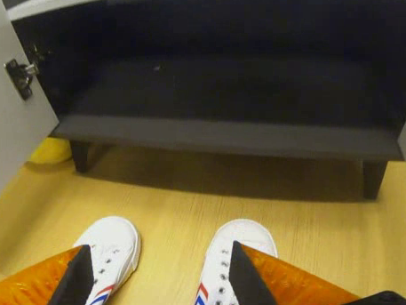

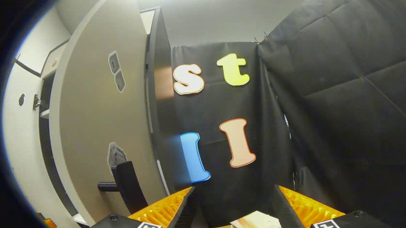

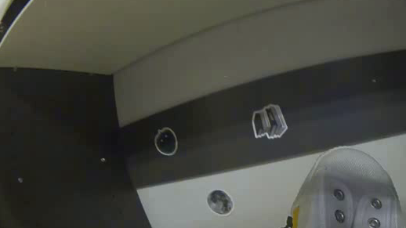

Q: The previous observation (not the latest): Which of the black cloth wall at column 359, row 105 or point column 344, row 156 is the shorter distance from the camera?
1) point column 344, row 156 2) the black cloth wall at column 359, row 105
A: 2)
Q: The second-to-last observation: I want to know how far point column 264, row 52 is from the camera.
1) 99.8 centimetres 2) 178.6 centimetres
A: 1)
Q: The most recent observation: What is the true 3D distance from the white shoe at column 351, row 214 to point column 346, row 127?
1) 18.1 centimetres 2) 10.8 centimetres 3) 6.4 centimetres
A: 1)
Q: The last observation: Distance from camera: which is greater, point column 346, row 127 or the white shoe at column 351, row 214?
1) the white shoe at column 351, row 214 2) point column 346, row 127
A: 2)
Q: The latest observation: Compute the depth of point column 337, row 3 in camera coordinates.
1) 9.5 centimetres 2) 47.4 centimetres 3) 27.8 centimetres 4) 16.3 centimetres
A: 3)
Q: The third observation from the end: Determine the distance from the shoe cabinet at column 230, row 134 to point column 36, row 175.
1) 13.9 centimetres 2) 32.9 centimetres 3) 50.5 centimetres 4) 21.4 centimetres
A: 2)
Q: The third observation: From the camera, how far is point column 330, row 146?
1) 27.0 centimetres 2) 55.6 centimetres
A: 1)
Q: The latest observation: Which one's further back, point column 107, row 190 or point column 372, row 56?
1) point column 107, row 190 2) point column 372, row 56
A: 1)
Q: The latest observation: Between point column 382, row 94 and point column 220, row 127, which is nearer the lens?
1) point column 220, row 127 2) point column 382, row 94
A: 2)
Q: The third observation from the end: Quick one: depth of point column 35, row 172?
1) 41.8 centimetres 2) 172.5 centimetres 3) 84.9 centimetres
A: 1)
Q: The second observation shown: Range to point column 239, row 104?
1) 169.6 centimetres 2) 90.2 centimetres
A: 2)
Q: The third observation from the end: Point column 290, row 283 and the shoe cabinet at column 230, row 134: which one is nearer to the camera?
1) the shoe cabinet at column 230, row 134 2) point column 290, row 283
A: 2)
